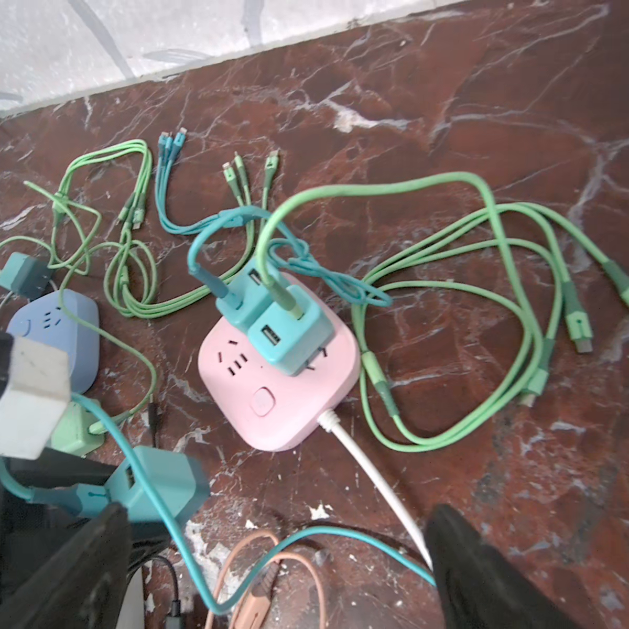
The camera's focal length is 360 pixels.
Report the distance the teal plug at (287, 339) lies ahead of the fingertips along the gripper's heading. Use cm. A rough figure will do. 10
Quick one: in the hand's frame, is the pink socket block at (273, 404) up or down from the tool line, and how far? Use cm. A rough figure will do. 6 down
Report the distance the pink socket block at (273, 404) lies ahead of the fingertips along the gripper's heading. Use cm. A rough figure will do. 12
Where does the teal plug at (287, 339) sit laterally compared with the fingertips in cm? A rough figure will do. 1 right
